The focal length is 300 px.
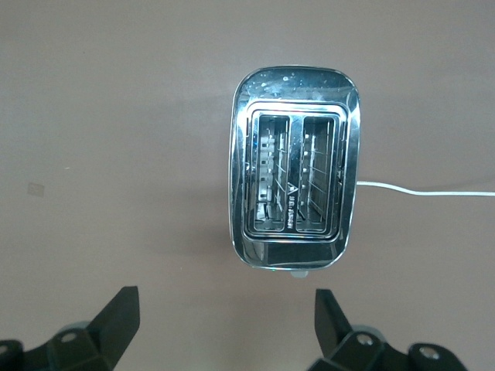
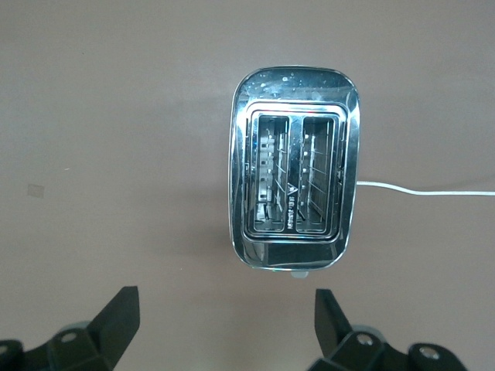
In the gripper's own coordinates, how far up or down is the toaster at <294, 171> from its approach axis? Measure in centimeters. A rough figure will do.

6 cm up.

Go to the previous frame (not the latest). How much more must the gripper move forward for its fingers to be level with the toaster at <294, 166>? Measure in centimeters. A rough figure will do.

20 cm.

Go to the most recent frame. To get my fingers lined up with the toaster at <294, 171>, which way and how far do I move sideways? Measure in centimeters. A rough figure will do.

7 cm right.

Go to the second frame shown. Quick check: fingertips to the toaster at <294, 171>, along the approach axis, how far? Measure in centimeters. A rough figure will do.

20 cm.

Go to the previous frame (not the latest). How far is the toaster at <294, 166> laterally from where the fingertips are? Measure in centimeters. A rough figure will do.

7 cm right.

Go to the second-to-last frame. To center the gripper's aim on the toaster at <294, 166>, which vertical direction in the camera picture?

Up.

